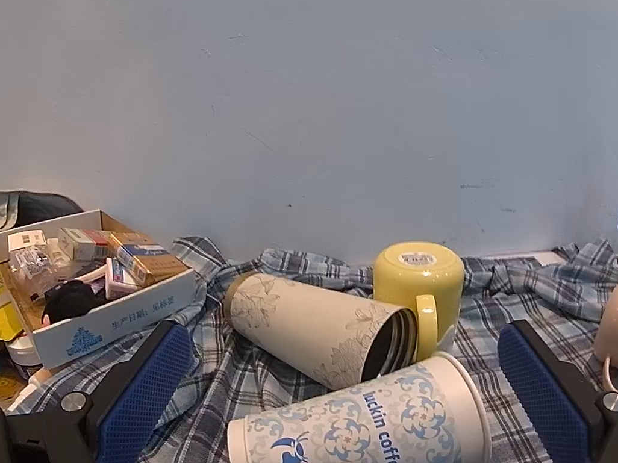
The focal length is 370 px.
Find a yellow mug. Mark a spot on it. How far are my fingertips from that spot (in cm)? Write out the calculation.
Where the fingertips would meet: at (344, 311), depth ≈ 13.1 cm
Yellow mug: at (418, 285), depth ≈ 29.6 cm
Forward = object depth − fingertip depth = 29.6 − 13.1 = 16.5 cm
Right of the fingertips ≈ 6.1 cm
Down from the fingertips ≈ 2.3 cm
Total distance = √(forward² + right² + down²) = √(16.5² + 6.1² + 2.3²) = 17.7 cm
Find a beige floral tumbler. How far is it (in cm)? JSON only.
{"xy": [322, 327], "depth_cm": 26.1}
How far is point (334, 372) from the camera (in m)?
0.244
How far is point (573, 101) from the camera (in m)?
0.489
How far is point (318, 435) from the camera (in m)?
0.162
